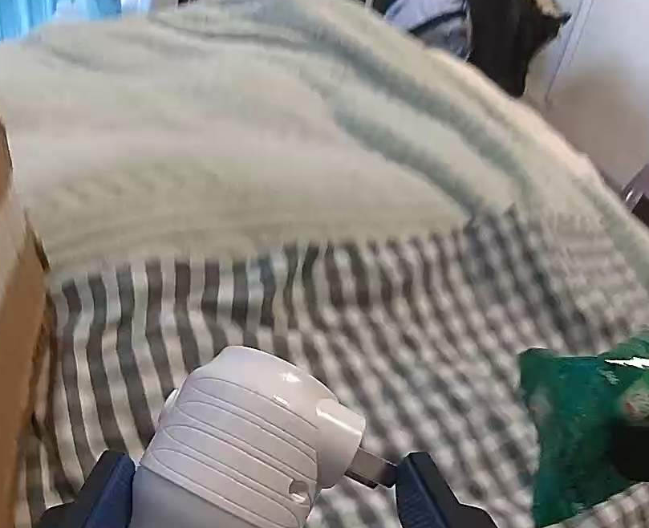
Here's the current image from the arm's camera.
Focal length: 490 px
Where in the image do you see the pale knitted blanket, and how far from the camera (in inches)? Answer NOT_FOUND if you can't see it. [220, 106], 18.8 inches
Of the spot at pixel [345, 211] and the spot at pixel [455, 35], which one is farther from the camera? Use a full sentence. In this photo, of the spot at pixel [455, 35] and the spot at pixel [345, 211], the more distant one is the spot at pixel [455, 35].
Locate a grey-and-white checked sheet and estimate the distance from the camera (inches). Answer NOT_FOUND if you can't see it. [364, 306], 13.5 inches
